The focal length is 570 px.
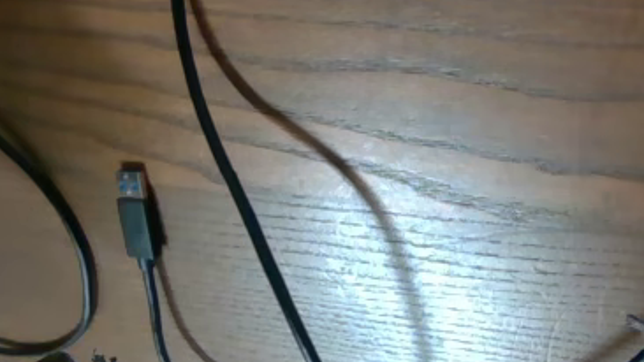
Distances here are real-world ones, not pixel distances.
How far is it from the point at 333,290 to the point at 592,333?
0.103 metres

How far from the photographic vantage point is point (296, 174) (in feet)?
0.731

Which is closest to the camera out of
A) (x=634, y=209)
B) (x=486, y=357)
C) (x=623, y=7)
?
(x=623, y=7)

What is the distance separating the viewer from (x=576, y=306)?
0.206 metres

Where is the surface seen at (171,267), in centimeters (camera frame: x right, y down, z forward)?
(-6.8, 4.0, 26.3)

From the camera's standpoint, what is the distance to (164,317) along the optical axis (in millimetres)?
278

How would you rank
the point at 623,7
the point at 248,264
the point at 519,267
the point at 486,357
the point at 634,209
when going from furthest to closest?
the point at 248,264
the point at 486,357
the point at 519,267
the point at 634,209
the point at 623,7

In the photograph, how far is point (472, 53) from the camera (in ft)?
0.603

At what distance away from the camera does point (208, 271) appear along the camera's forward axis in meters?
0.257

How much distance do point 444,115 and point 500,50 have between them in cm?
2.8

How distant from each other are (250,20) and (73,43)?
7.8 centimetres

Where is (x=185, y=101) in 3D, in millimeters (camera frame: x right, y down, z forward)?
(-52, -31, 226)

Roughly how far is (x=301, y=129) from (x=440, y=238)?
66 millimetres

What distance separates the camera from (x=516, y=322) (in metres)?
0.217

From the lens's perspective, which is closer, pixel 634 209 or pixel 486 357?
pixel 634 209

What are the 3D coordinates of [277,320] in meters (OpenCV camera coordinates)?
(-0.020, 0.063, 0.256)

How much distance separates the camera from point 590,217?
0.628ft

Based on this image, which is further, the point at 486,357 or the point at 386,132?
the point at 486,357

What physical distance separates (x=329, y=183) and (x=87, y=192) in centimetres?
11.5

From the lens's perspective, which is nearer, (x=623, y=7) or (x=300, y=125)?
(x=623, y=7)

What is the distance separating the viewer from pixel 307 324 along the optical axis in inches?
9.89

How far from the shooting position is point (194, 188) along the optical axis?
0.241m

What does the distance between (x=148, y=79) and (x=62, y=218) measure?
8.7 centimetres
